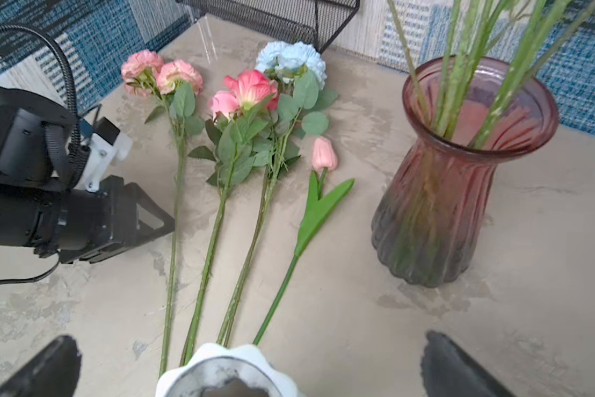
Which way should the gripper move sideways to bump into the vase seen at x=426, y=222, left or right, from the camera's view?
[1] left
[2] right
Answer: [2]
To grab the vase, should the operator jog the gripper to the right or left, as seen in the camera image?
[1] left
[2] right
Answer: [2]
